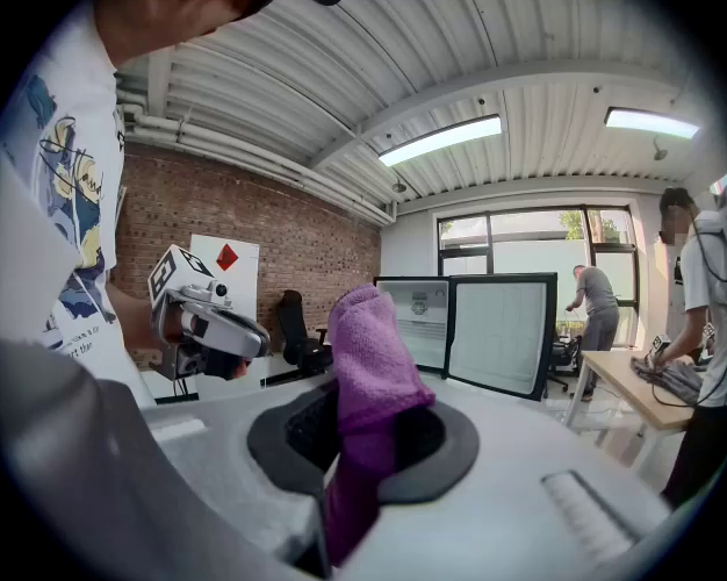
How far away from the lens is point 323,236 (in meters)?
2.399

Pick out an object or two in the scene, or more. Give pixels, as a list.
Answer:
- purple cloth (371, 338)

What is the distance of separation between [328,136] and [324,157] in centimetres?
23.5

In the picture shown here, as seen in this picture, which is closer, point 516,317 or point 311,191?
point 516,317

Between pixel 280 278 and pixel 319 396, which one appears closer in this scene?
pixel 319 396

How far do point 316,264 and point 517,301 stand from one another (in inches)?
87.51

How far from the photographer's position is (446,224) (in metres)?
2.864

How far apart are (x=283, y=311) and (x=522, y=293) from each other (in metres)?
1.861

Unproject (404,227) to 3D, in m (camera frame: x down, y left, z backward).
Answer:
(-1.191, -0.774, -3.140)

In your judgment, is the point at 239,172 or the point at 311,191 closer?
the point at 239,172

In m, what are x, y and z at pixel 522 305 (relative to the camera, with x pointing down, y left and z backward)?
(0.050, -0.525, -0.463)

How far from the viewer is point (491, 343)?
0.537 metres

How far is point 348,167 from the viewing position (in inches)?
82.31

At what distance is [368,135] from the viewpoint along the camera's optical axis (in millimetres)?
1315

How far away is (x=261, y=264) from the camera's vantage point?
5.836 ft

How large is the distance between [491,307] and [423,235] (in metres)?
2.670

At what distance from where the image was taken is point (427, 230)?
2.875 metres

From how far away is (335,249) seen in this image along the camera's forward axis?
101.35 inches
